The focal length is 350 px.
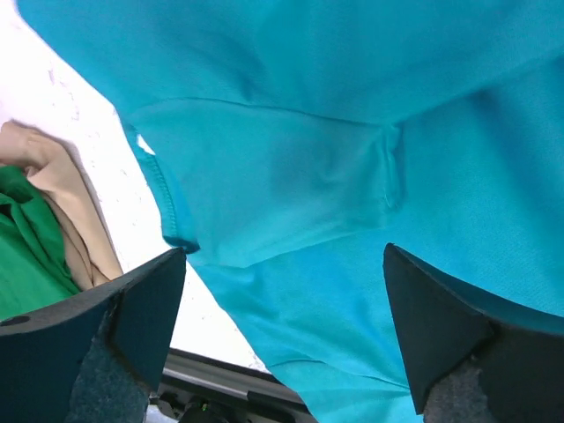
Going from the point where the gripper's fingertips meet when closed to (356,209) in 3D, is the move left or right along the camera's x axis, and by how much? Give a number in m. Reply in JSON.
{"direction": "right", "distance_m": 0.040}

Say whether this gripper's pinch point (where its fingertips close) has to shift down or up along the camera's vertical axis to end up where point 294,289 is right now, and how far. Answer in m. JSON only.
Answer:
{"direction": "down", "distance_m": 0.035}

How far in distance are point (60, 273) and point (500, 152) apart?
1.148 ft

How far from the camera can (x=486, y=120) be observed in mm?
151

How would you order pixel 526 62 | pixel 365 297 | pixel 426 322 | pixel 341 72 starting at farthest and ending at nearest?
pixel 365 297 → pixel 341 72 → pixel 526 62 → pixel 426 322

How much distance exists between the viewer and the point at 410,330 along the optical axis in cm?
11.8

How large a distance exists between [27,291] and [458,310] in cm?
35.8

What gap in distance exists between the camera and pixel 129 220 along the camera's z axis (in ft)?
0.977

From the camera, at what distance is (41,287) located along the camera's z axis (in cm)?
30.4

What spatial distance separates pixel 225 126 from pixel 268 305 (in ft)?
0.447

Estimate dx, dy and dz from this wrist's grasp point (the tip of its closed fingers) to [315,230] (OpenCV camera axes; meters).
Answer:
(0.019, -0.008, 0.060)

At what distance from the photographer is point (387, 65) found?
0.519 ft

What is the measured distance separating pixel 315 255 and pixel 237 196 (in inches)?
2.48

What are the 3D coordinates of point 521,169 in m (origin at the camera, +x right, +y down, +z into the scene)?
(0.104, -0.019, 0.152)

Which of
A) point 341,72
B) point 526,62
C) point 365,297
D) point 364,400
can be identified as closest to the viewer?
point 526,62

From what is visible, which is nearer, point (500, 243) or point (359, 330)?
point (500, 243)

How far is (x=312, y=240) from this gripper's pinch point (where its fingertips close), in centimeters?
7.0

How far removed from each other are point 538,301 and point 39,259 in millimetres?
362

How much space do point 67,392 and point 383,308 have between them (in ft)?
0.610

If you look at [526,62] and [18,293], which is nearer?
[526,62]

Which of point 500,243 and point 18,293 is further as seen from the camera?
point 18,293

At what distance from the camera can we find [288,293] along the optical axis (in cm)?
24.7

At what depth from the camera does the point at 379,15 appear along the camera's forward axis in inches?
5.90

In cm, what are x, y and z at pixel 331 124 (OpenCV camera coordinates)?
(2.4, -4.7, 18.2)

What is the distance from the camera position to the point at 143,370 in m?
0.105

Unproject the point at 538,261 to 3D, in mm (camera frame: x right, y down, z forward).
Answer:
(124, 24, 168)

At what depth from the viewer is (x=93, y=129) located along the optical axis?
26.6 cm
